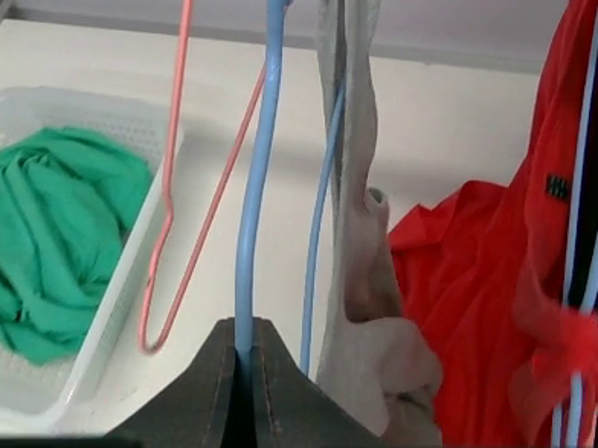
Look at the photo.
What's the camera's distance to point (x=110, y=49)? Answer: Looks like 833mm.
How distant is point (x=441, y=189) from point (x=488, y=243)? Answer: My estimate is 105mm.
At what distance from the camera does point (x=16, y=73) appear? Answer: Its depth is about 845mm.
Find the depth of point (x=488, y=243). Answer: 566mm or so.
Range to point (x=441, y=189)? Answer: Its depth is about 653mm.
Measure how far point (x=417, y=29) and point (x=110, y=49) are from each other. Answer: Just about 416mm.
